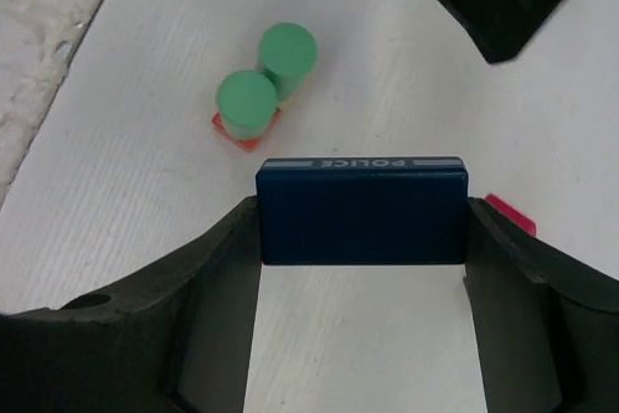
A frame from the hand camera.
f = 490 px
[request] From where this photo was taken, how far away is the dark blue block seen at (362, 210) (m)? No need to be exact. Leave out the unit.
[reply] 0.13
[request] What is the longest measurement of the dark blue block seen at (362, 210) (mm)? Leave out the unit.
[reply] 58
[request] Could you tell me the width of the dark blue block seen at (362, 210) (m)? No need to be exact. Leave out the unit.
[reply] 0.03
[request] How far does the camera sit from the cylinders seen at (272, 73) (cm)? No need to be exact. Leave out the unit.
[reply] 25
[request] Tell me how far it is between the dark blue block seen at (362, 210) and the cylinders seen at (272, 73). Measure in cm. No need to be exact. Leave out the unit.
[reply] 13
